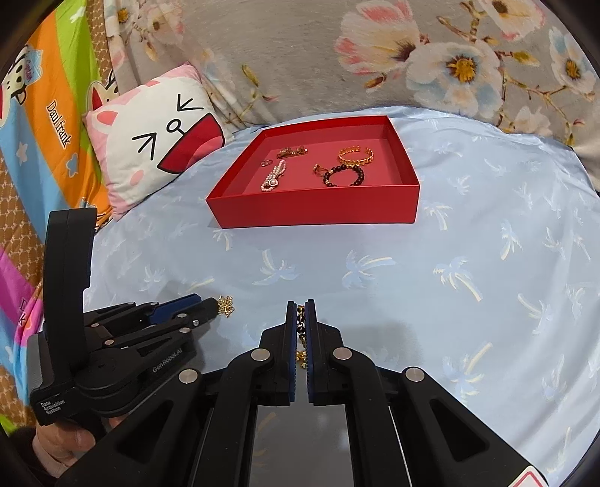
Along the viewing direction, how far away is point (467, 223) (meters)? 0.213
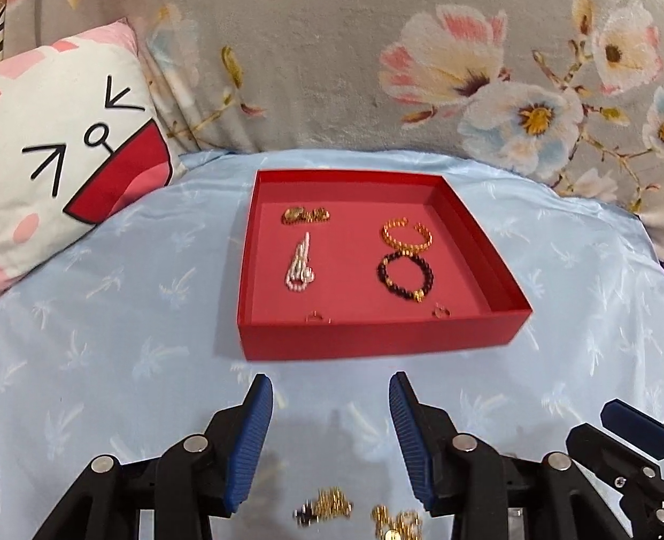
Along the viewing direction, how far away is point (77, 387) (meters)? 0.198
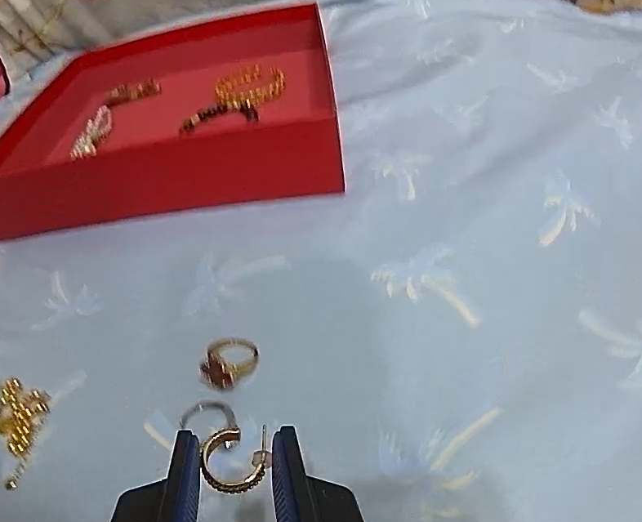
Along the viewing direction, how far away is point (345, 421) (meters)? 0.171
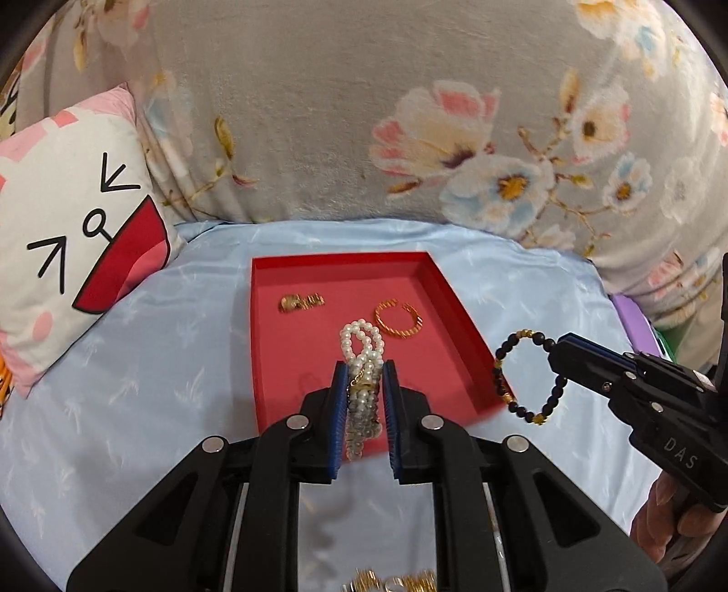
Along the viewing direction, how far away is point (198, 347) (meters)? 0.273
